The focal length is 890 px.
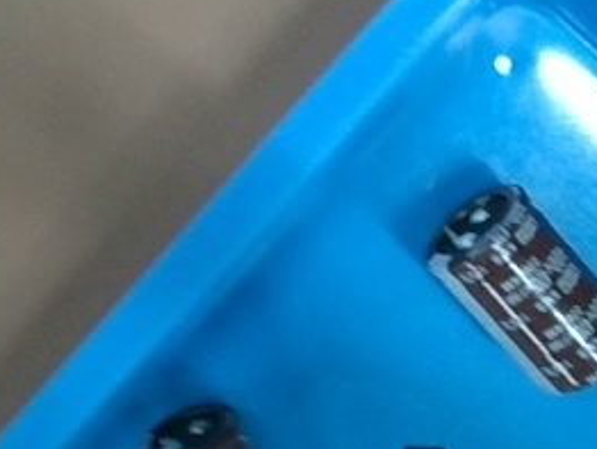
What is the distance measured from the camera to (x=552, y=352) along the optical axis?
0.221m

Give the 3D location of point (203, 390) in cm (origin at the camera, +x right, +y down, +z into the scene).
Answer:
(-2.8, 4.7, 25.6)

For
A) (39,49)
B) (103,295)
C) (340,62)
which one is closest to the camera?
(340,62)

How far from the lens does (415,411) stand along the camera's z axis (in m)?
0.259

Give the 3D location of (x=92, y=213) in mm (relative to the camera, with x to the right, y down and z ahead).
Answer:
(-57, -3, 241)

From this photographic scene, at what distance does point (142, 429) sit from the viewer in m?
0.260

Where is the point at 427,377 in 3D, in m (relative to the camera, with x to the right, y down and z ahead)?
(0.035, 0.042, 0.255)

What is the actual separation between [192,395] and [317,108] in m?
0.100

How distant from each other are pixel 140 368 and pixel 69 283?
0.041 m

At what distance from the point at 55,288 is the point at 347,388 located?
87 millimetres

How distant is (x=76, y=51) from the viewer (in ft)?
0.745

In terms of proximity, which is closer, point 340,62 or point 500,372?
point 340,62

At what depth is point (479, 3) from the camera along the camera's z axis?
0.198 meters

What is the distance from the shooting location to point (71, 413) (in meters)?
0.223

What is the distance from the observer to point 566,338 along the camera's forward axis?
219 mm

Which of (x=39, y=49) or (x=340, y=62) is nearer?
(x=340, y=62)

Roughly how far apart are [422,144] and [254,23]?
0.054 meters

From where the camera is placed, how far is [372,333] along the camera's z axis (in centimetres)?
25.0

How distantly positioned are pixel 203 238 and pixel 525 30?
0.095 meters

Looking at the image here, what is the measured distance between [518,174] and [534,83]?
24mm

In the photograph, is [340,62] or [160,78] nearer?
[340,62]

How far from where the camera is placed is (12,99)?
0.757 feet

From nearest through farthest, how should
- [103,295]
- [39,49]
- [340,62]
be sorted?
[340,62]
[39,49]
[103,295]
